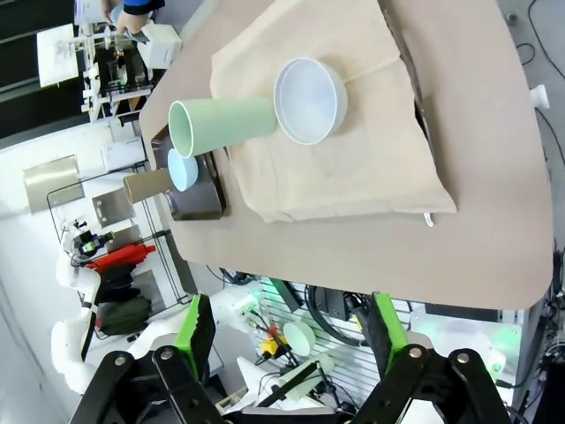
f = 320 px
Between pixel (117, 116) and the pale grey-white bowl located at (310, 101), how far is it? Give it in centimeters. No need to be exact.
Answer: 352 cm.
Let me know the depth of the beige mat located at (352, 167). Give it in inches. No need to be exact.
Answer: 17 in.
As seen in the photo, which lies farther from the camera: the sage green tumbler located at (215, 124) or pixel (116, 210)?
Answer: Pixel (116, 210).
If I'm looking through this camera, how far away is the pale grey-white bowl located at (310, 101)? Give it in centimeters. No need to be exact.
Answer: 43 cm.
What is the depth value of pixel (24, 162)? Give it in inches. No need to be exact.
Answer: 131 in.
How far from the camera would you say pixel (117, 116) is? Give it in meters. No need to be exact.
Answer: 3.18 m.
